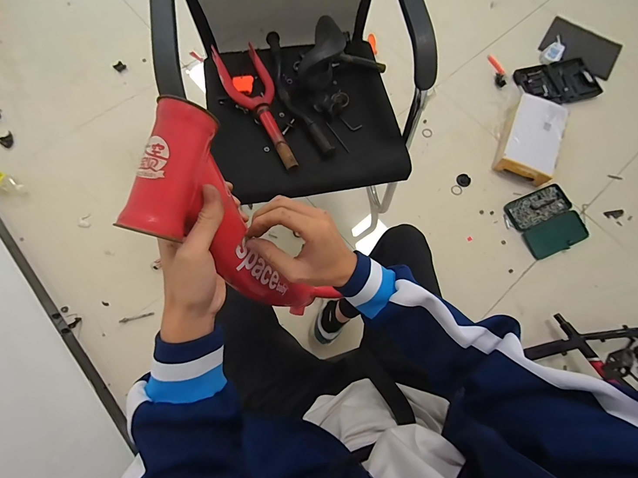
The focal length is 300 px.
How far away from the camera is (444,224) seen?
3.847 feet

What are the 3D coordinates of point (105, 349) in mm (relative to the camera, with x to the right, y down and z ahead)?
(-709, 366, 1007)

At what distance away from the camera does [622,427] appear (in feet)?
0.83

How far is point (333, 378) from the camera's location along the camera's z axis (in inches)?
21.44

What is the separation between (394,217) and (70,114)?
1412 mm

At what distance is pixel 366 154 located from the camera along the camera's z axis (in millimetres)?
737

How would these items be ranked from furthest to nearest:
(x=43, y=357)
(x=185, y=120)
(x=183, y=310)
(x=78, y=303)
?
(x=78, y=303)
(x=43, y=357)
(x=183, y=310)
(x=185, y=120)

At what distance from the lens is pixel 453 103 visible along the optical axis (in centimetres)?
132.2

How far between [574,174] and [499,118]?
14.89 inches

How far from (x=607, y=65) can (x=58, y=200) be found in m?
2.34

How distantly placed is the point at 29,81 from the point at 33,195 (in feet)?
2.10

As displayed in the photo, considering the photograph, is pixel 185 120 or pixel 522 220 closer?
pixel 185 120

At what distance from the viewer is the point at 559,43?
137.6cm

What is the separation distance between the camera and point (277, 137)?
0.71 m

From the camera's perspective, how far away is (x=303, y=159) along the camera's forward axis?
0.71 m

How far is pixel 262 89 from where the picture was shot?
0.77 m

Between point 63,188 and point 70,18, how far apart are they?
948 mm

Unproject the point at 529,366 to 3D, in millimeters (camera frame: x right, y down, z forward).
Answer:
(212, 128, 306)

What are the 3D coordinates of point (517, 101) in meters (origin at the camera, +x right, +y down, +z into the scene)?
(0.833, -0.577, 1.277)

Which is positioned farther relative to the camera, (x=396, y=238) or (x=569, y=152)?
(x=569, y=152)

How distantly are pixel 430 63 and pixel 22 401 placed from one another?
1.18 meters

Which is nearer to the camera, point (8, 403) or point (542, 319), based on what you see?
point (8, 403)

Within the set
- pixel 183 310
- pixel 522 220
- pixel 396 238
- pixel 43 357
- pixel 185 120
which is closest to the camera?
pixel 185 120
